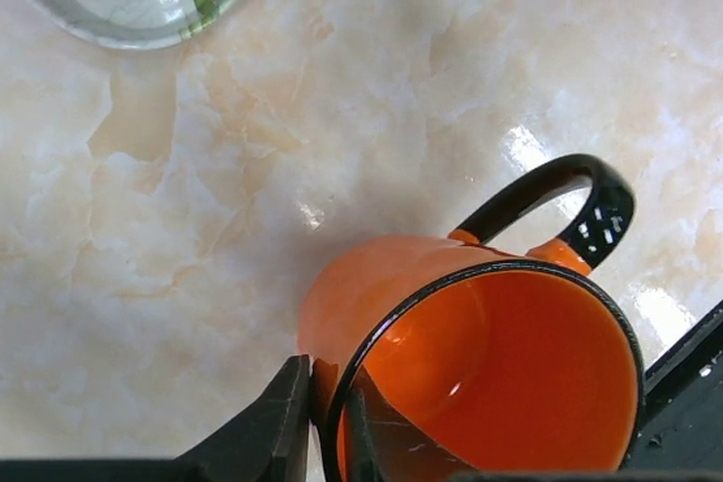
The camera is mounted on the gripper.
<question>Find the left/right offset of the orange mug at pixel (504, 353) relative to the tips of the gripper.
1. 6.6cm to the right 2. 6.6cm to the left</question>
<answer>1</answer>
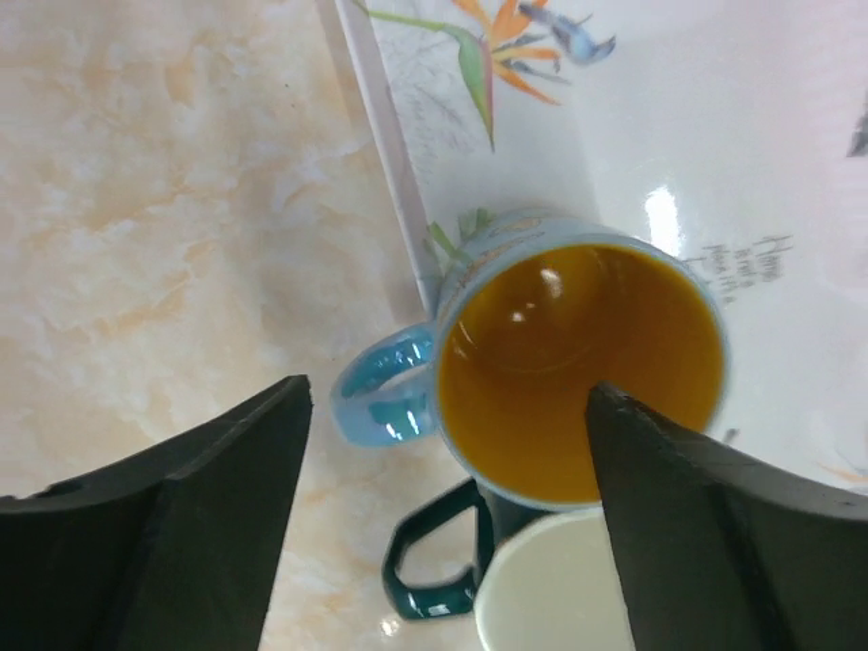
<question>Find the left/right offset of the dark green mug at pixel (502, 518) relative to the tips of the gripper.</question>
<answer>2.0cm to the right</answer>
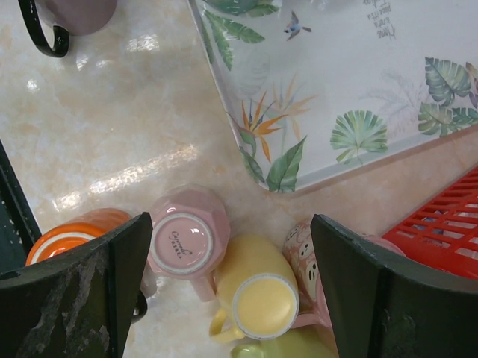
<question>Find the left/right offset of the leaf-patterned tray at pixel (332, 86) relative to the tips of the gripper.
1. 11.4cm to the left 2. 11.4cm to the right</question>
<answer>2</answer>
